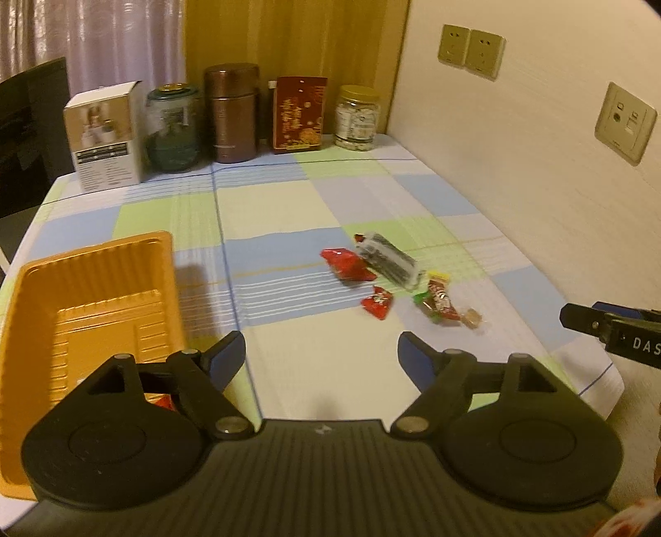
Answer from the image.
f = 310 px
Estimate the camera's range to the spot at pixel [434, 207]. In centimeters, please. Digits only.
52.6
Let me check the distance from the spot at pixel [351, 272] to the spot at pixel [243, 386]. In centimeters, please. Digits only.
17.3
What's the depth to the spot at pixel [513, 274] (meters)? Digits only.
0.414
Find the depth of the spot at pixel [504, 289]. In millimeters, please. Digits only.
388
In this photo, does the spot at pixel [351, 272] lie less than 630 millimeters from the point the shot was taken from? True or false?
True
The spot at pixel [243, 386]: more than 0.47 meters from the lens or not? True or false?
False
